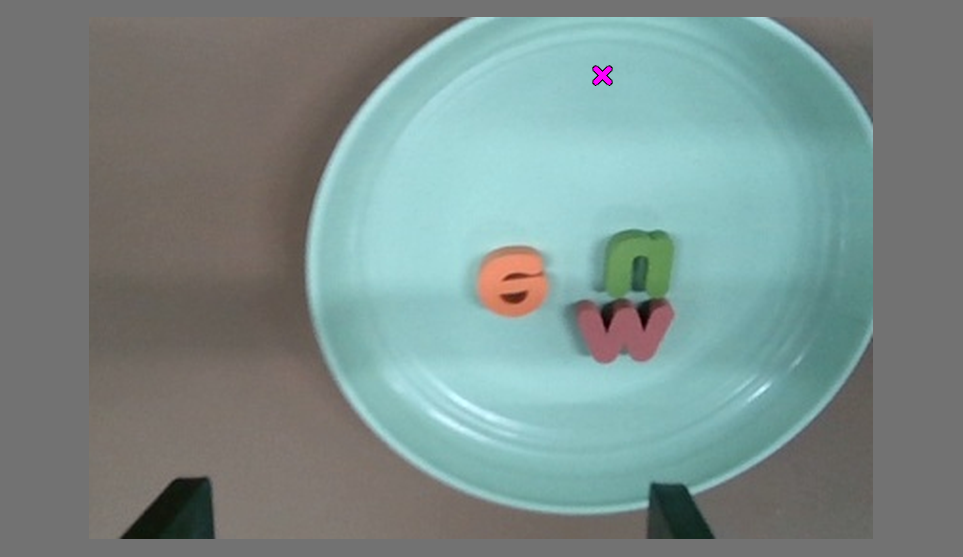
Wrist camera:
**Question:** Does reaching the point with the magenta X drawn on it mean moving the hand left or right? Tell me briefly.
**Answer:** It's right for the point with the magenta X drawn on it.

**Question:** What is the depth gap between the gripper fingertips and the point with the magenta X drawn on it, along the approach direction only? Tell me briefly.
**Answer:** 9.2 cm ahead.

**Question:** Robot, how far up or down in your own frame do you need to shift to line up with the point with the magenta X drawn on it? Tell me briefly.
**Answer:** Offset is 10.1 cm up.

